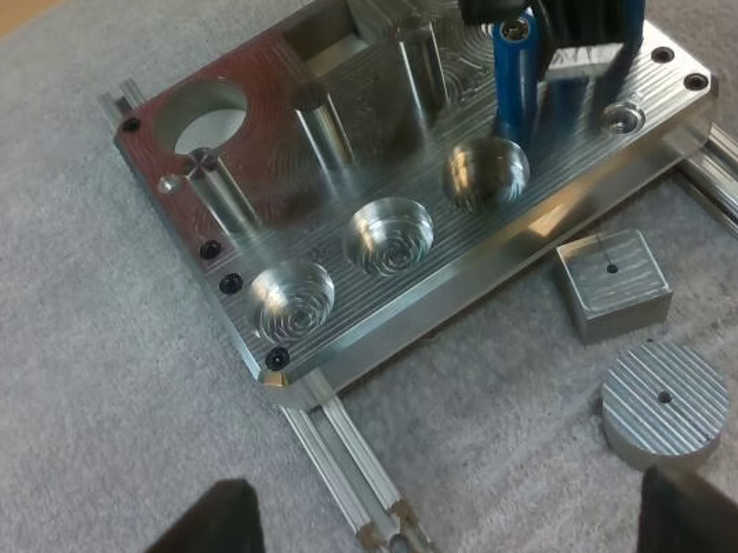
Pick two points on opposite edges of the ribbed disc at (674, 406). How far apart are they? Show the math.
Real size ≈ 4.8 cm
Endpoints: (603, 406), (727, 406)
Size in pixels = 727 - 603 = 124 px
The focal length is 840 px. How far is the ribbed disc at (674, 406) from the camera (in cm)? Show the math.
Depth = focal length · real size / size in pixels = 840 · 4.8 / 124 = 32.5 cm
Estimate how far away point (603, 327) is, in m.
0.38
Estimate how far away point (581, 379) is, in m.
0.38
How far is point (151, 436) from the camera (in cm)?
40.9
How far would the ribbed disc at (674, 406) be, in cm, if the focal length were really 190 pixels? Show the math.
Depth = focal length · real size / size in pixels = 190 · 4.8 / 124 = 7.4 cm
